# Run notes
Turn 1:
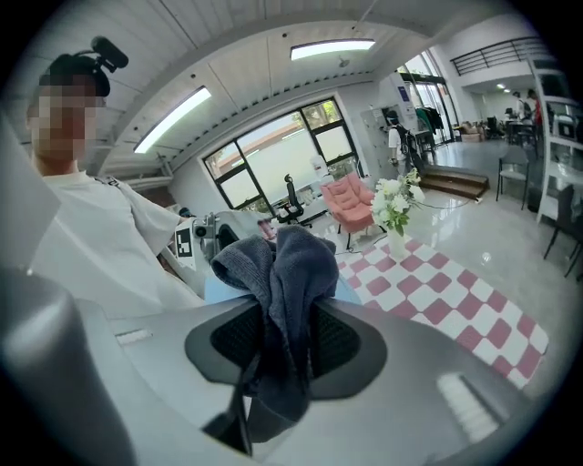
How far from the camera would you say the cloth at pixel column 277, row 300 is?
0.3ft
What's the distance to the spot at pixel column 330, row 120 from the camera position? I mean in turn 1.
9.1ft
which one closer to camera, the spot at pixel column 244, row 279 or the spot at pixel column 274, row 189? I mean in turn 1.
the spot at pixel column 244, row 279
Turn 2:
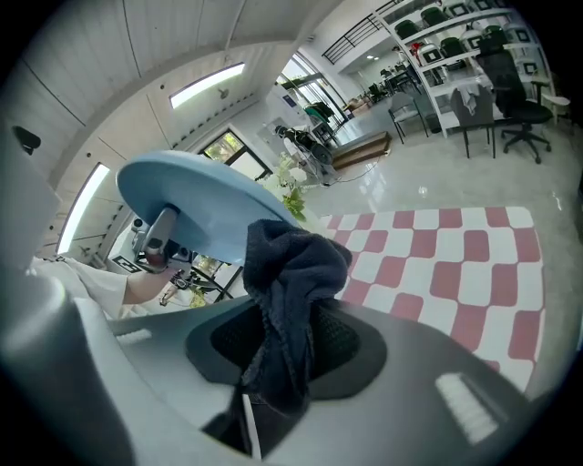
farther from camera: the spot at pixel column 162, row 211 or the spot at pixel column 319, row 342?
the spot at pixel column 162, row 211
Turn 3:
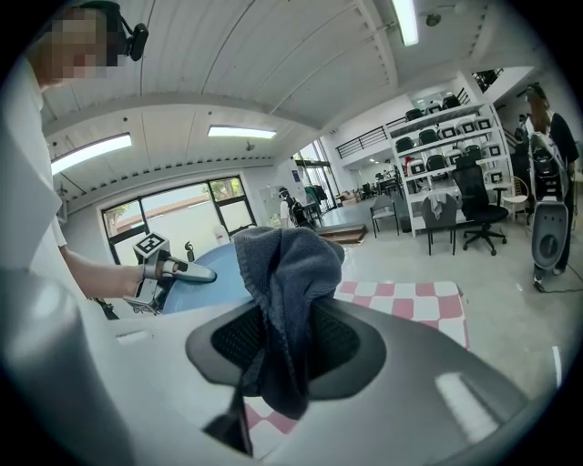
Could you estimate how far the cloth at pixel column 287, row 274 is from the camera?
0.3ft
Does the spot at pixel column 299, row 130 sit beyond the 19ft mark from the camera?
no
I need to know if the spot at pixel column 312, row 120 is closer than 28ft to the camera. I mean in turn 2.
yes
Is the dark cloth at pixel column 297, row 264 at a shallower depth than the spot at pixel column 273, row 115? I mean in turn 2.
yes
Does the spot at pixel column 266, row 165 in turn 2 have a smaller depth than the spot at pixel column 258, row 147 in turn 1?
no
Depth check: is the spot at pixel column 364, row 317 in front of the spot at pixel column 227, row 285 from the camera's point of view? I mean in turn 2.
yes
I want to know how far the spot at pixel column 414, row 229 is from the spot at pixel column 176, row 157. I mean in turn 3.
15.2ft
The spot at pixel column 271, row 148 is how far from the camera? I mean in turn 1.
9.9ft
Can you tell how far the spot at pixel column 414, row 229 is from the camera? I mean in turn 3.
6.0ft
